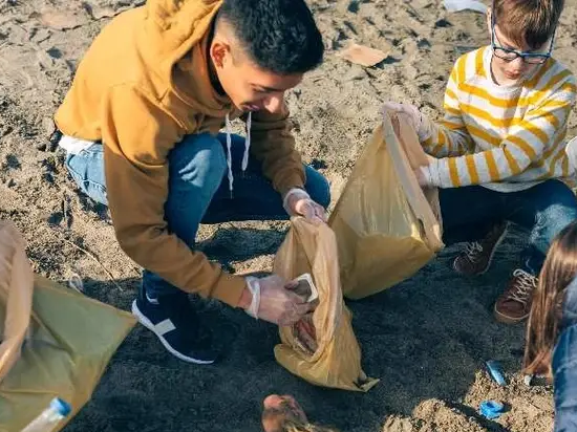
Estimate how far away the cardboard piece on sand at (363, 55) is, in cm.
475.8
